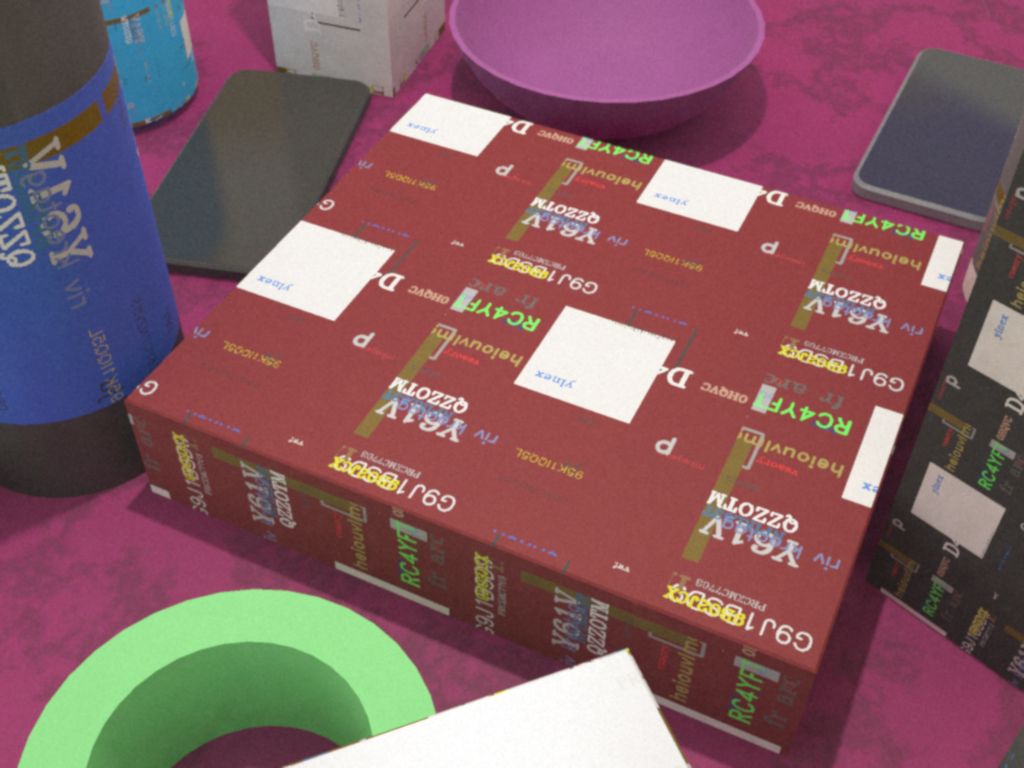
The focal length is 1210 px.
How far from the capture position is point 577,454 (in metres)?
0.397

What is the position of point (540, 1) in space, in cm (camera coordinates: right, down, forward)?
(1.5, -20.8, 65.9)

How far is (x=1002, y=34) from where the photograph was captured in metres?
0.689

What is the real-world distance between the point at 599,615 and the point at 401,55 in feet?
1.203

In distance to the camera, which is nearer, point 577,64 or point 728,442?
point 728,442

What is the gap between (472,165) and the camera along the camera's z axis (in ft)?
1.673

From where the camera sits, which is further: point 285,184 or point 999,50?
point 999,50

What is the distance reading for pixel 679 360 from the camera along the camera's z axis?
1.406 feet

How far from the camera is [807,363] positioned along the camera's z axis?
0.428 m

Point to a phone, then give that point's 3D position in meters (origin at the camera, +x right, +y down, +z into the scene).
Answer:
(944,139), at (0.214, -0.121, 0.600)

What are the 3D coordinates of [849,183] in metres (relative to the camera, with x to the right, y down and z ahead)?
(0.163, -0.097, 0.588)

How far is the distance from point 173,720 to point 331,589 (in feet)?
0.248

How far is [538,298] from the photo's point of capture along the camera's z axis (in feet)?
1.480

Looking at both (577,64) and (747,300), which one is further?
(577,64)

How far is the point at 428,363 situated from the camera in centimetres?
42.6

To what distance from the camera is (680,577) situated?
1.191ft

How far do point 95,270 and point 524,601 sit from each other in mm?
173

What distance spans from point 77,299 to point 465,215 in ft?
0.524
